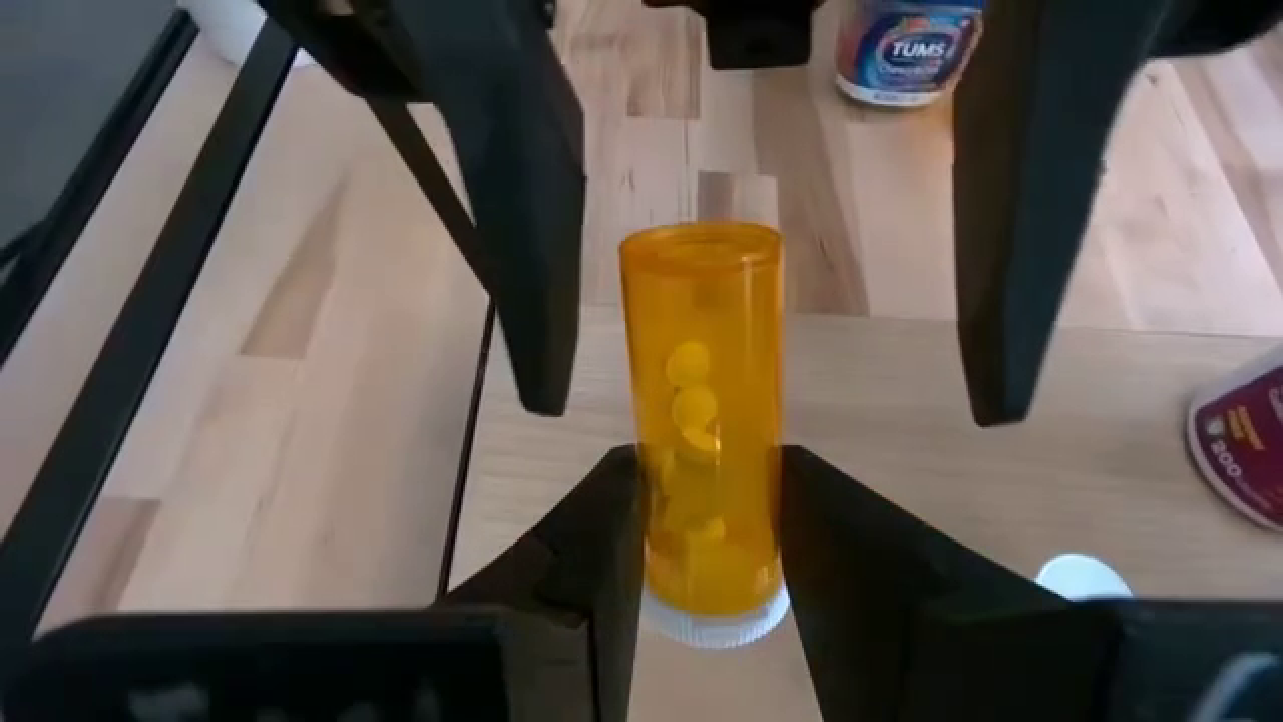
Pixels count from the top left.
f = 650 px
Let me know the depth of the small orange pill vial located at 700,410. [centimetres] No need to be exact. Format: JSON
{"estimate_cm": 9}
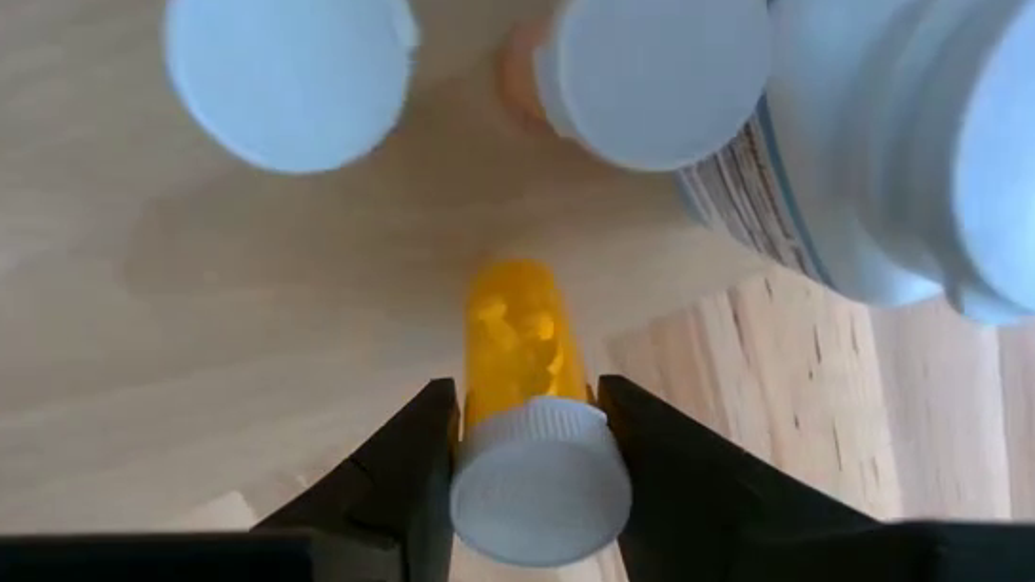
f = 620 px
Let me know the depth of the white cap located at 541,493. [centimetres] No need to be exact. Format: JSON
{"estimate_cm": 8}
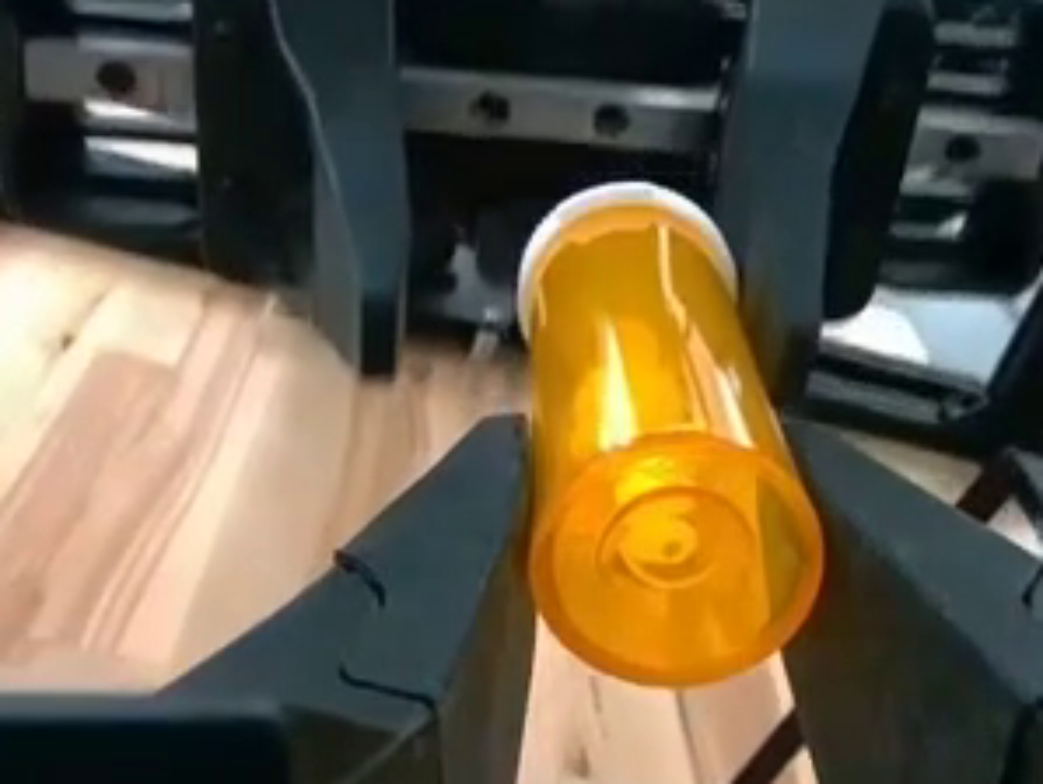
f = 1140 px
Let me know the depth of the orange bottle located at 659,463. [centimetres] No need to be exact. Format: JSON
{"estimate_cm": 9}
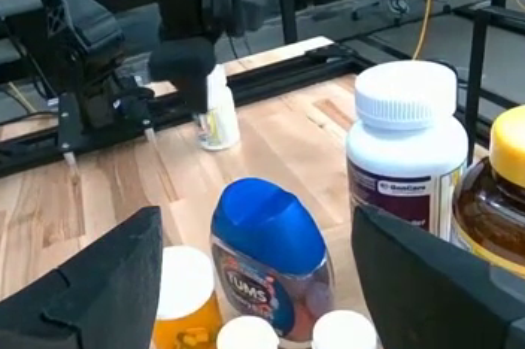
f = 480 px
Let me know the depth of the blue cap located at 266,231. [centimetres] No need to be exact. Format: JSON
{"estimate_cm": 23}
